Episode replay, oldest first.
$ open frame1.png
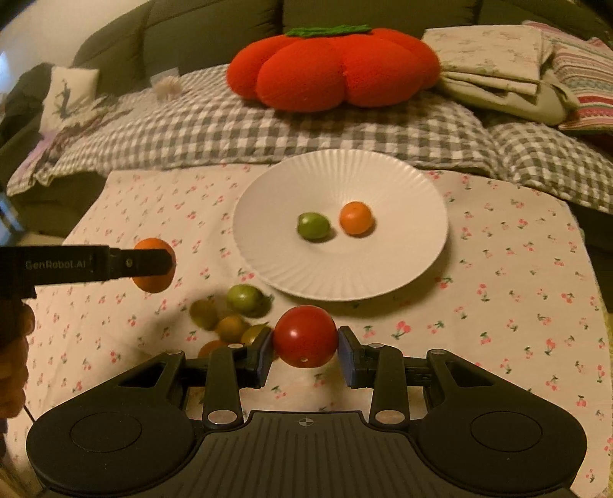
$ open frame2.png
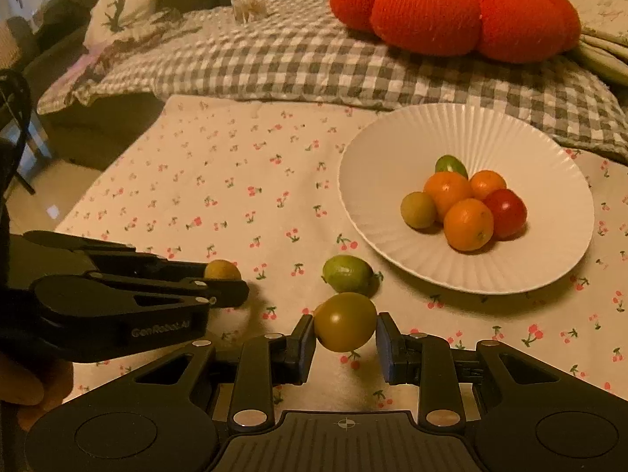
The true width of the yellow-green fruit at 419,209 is 1.0in.
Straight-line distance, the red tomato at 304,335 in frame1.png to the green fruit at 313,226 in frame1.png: 6.6in.
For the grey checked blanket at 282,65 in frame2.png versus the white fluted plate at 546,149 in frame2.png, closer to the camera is the white fluted plate.
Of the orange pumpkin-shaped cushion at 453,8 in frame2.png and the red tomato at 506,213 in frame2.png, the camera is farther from the orange pumpkin-shaped cushion.
